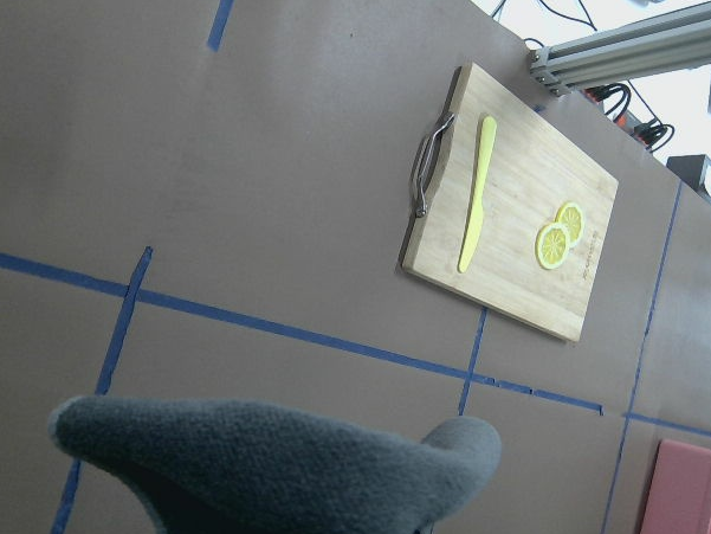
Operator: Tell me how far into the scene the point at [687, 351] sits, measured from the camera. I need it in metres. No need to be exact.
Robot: Depth: 0.99 m.
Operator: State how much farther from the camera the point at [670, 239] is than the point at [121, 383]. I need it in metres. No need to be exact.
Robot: Estimated 0.50 m.
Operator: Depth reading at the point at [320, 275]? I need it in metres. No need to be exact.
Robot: Looks like 0.52 m.
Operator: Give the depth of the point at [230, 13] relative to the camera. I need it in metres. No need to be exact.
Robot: Depth: 0.45 m.
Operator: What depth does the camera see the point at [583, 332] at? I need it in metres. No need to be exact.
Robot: The camera is 0.79 m from the point at [583, 332].
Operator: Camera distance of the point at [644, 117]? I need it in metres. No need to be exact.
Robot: About 0.96 m.
